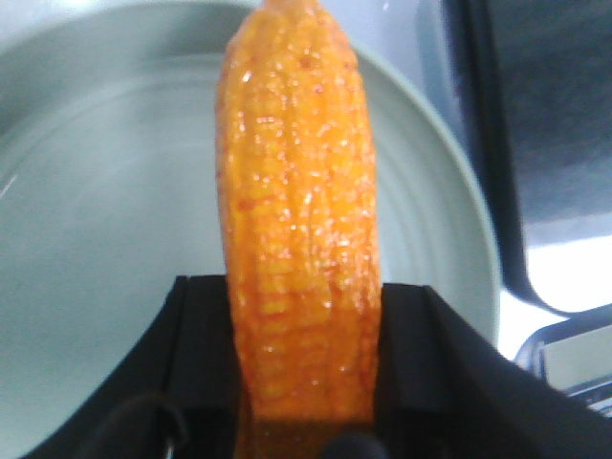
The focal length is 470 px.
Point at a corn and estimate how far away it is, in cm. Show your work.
Position in the image: (298, 210)
Endpoints: (222, 232), (377, 225)
Apparent size = √((377 − 222)² + (232 − 225)²) = 155 px
Actual size ≈ 3.2 cm
Depth = focal length × actual size / apparent size = 470 × 3.2 / 155 = 9.7 cm
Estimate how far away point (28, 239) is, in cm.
15.5
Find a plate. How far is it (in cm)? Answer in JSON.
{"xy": [105, 192], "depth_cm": 16.1}
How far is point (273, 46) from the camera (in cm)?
9.5
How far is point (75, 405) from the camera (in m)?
0.157
